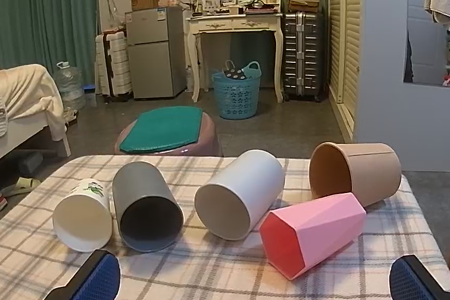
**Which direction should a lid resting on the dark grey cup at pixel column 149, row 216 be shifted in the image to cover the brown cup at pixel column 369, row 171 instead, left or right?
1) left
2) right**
2) right

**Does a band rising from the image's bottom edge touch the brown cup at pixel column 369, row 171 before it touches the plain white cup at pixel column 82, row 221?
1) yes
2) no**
2) no

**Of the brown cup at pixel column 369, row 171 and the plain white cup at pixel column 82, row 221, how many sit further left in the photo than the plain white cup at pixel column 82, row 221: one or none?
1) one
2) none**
2) none

